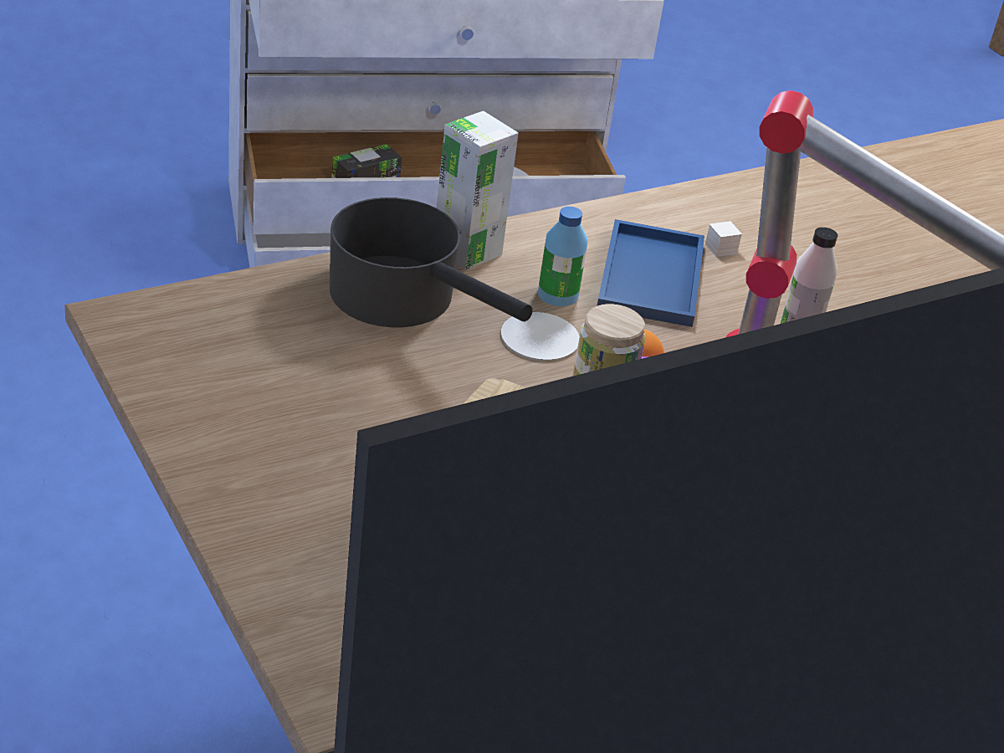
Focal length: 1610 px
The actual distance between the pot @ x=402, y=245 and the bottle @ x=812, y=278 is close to 0.6 meters.
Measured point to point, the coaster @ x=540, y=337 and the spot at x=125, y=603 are 1.1 meters apart.
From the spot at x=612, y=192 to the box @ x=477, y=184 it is 1.4 meters.
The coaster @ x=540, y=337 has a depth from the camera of 2.1 meters.
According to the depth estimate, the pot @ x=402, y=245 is 2.2 meters from the camera.
